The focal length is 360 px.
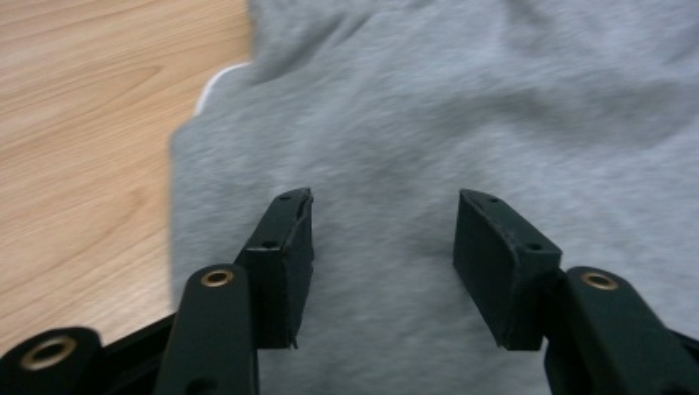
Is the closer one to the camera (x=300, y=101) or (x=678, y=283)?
(x=678, y=283)

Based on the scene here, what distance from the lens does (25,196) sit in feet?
0.43

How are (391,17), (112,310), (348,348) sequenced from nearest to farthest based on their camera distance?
(348,348) < (112,310) < (391,17)

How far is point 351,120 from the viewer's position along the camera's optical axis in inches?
4.87

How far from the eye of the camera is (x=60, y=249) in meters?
0.12

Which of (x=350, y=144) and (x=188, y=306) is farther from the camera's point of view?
(x=350, y=144)

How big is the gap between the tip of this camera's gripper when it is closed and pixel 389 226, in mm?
11

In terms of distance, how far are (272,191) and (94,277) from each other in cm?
6.6

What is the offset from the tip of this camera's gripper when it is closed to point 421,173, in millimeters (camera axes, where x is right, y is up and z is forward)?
(13, 15, 0)

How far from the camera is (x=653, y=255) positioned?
0.11 m

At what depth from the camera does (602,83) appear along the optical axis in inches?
5.53

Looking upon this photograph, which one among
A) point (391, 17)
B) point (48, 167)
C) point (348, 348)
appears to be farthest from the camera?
point (391, 17)

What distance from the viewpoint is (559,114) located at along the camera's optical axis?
13.7 cm

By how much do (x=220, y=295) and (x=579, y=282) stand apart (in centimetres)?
6.5

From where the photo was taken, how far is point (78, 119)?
0.15 metres

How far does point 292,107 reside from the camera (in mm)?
135

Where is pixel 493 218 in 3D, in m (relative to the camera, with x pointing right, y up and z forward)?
(0.032, -0.005, 0.080)

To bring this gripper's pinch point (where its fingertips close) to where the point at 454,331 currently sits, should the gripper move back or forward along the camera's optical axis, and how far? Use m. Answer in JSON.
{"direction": "back", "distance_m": 0.026}

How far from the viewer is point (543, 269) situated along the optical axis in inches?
2.69

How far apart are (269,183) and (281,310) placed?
49mm

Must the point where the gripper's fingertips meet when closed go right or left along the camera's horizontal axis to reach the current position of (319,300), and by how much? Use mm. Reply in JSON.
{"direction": "left", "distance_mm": 17}

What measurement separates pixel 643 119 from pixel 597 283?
4.39 inches

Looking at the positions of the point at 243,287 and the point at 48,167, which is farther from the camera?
the point at 48,167

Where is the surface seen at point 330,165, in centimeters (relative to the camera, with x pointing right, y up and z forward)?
(-0.6, 1.0, 11.4)

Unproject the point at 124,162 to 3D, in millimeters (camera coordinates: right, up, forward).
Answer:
(-87, 14, 137)

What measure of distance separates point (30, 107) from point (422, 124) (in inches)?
6.43
